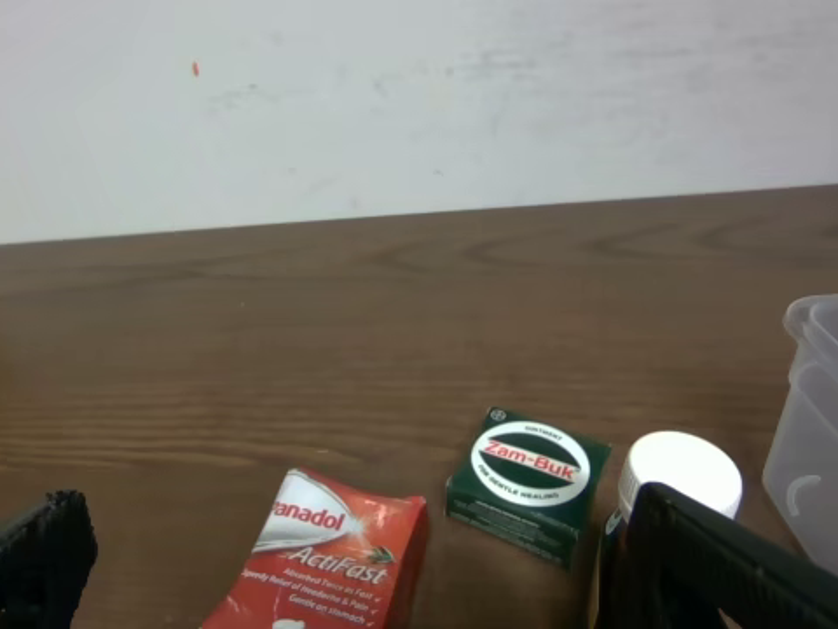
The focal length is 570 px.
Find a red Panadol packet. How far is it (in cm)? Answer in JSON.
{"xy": [332, 566], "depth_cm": 22.9}
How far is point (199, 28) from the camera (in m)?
0.542
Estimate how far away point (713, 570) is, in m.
0.073
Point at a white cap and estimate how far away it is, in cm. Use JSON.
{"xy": [674, 460], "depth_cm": 16.7}
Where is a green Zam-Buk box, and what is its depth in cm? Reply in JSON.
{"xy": [522, 483], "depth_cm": 26.8}
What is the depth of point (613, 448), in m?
0.311
